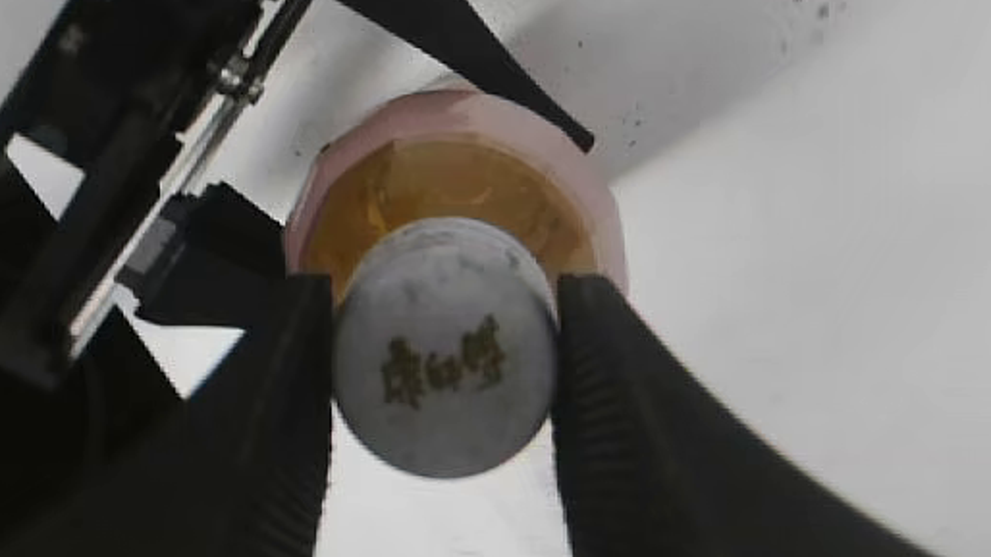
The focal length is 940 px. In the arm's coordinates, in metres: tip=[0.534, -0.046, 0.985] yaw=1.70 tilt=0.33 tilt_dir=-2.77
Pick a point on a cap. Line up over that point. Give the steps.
Cap: at (442, 365)
Going straight down, the gripper lands at: (448, 349)
Offset right in the image: about 0.000 m
Offset up in the image: about 0.002 m
Image right, in the arm's axes = (cos(yaw), sin(yaw)) = (cos(1.70), sin(1.70)) = (-0.129, 0.992)
Image up, in the arm's axes = (-sin(yaw), cos(yaw)) = (-0.992, -0.129)
Move = offset right * image right + offset up * image up = 0.000 * (-0.129, 0.992) + 0.002 * (-0.992, -0.129) = (-0.002, 0.000) m
New position = tip + move = (0.534, -0.046) + (-0.002, 0.000) = (0.532, -0.046) m
Length of the move = sqrt((-0.002)^2 + 0.000^2) = 0.002 m
Already lined up (within 0.02 m)? 0.002 < 0.02, so yes
